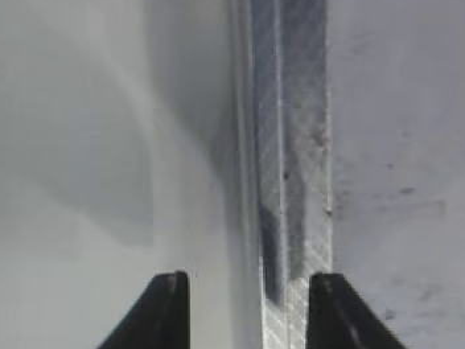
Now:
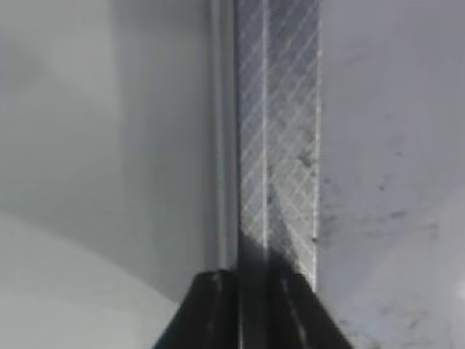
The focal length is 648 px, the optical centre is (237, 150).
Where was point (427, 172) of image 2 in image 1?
[432, 152]
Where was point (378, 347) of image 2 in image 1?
[392, 315]
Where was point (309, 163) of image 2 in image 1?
[322, 141]
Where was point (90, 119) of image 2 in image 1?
[128, 103]
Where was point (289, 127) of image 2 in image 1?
[303, 109]
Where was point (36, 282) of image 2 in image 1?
[81, 248]
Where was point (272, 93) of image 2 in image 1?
[286, 77]
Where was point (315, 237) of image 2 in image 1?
[329, 210]
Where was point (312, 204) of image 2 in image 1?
[326, 179]
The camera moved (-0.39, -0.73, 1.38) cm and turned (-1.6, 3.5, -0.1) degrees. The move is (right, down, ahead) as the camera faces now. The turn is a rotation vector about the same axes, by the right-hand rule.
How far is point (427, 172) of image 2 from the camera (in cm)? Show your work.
Same point in image 1: (432, 152)
Lens distortion: small
Without the rotation = (432, 152) rotated by (1.6, -3.5, 0.1) degrees = (390, 134)
Parallax in y = 134 - 172 = -38 px
Pixels from centre = 134 - 150 = -16 px
Depth = (focal length * move down - pixels from centre * move ahead) / parallax = (648 * (-0.73) - (-16) * 1.38) / (-38) = (-473.04 - (-22.08)) / (-38) = -450.96 / (-38) = 11.9 cm
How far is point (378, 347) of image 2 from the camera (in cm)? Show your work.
Same point in image 1: (392, 315)
Lens distortion: small
Without the rotation = (392, 315) rotated by (1.6, -3.5, 0.1) degrees = (350, 294)
Parallax in y = 294 - 347 = -53 px
Pixels from centre = 294 - 150 = 144 px
Depth = (focal length * move down - pixels from centre * move ahead) / parallax = (648 * (-0.73) - 144 * 1.38) / (-53) = (-473.04 - 198.72) / (-53) = -671.76 / (-53) = 12.7 cm
